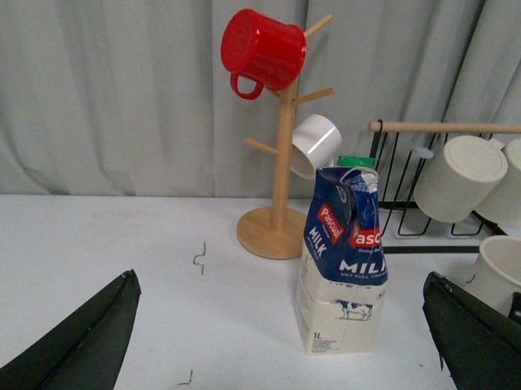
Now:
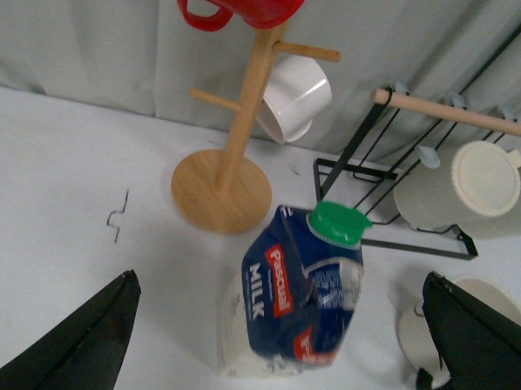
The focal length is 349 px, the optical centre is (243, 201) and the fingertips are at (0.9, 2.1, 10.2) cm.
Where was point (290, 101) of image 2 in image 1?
[314, 143]
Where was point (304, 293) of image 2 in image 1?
[347, 212]
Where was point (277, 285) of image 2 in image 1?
[330, 227]
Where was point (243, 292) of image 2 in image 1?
[308, 250]
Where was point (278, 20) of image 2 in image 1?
[290, 79]
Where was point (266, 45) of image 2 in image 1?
[286, 103]
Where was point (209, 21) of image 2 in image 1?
[250, 94]
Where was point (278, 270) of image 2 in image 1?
[328, 220]
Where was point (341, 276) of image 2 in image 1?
[363, 178]
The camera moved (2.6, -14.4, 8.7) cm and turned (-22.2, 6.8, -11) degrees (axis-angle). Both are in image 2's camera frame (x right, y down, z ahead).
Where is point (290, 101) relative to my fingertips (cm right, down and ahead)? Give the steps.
Match in image 1: (314, 143)
Lens distortion: small
Without the rotation = (314, 143) rotated by (22.2, -6.8, 11) degrees = (304, 3)
Shift in y = 3 - 101 = -98 px
Pixels from centre = 3 - 201 = -198 px
Depth = (focal length * move down - pixels from centre * move ahead) / shift = (349 * (-14.4) - (-198) * 8.7) / (-98) = (-5025.6 - (-1722.6)) / (-98) = -3303 / (-98) = 33.7 cm
Right of the camera = (x - centre x) * depth / focal length = (290 - 243) * 33.7 / 349 = 4.5 cm
Down from the camera = (y - centre y) * depth / focal length = (101 - 201) * 33.7 / 349 = -9.7 cm
Offset = (right, down, depth) - fingertips = (4.5, -9.7, 33.7) - (0.9, 2.1, 10.2) = (3.6, -11.8, 23.5) cm
Between the fingers? no
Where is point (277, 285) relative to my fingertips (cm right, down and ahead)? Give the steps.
Match in image 1: (330, 227)
Lens distortion: small
Without the rotation = (330, 227) rotated by (22.2, -6.8, 11) degrees = (296, 103)
Shift in y = 103 - 285 = -182 px
Pixels from centre = 103 - 201 = -98 px
Depth = (focal length * move down - pixels from centre * move ahead) / shift = (349 * (-14.4) - (-98) * 8.7) / (-182) = (-5025.6 - (-852.6)) / (-182) = -4173 / (-182) = 22.9 cm
Right of the camera = (x - centre x) * depth / focal length = (277 - 243) * 22.9 / 349 = 2.2 cm
Down from the camera = (y - centre y) * depth / focal length = (285 - 201) * 22.9 / 349 = 5.5 cm
Offset = (right, down, depth) - fingertips = (2.2, 5.5, 22.9) - (0.9, 2.1, 10.2) = (1.3, 3.4, 12.7) cm
Between the fingers? no
